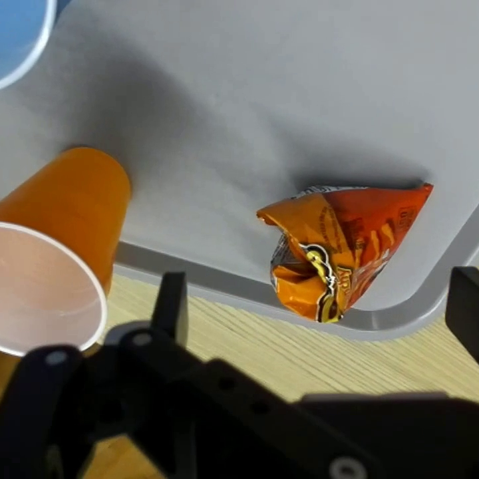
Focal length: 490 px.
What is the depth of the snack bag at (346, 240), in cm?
30.4
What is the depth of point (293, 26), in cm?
27.5
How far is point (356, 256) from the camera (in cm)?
28.5
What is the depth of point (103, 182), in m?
0.298
